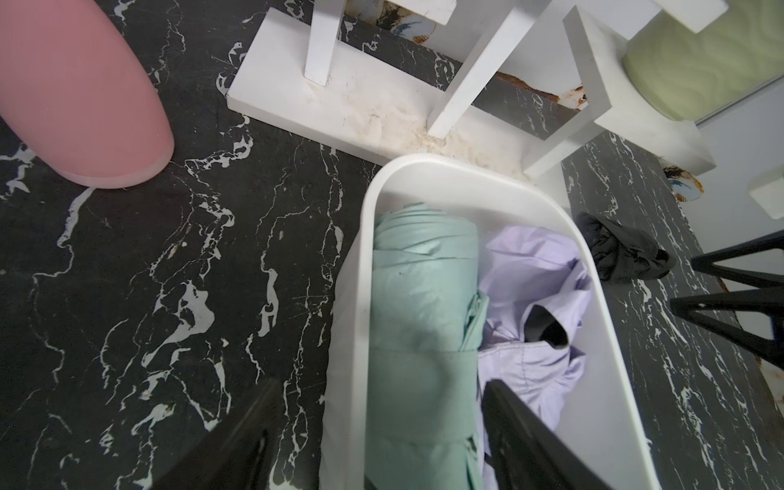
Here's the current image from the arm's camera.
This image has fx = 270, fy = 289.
the pink bottle L-R distance from jaws: Left by 172 mm
the pink bottle along-axis distance ahead of gripper: 108 mm
the pink bottle above/below tool axis (wrist cam): Up by 82 mm
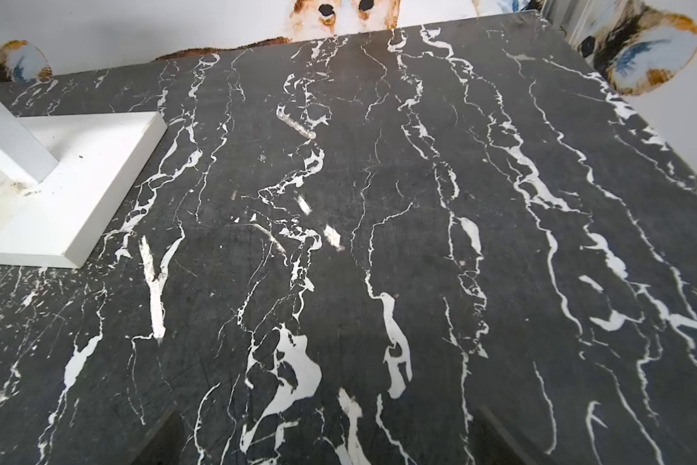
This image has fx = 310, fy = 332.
the white stand at (13, 192) L-R distance from jaws: Left by 250 mm
the white stand at (13, 192) along-axis distance ahead of gripper: 171 mm
the white stand at (13, 192) above/below tool axis (wrist cam): Up by 18 mm
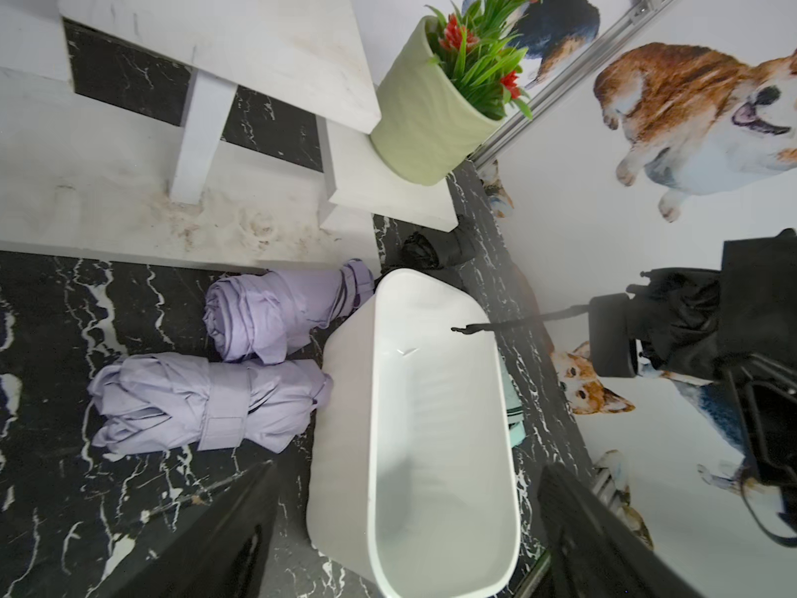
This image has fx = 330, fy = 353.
the purple umbrella at (263, 312) L-R distance from jaws: Left by 133 mm
the purple umbrella at (263, 312) along-axis distance ahead of gripper: 199 mm
the white stand at (210, 96) above/below tool axis (wrist cam): Up by 97 mm
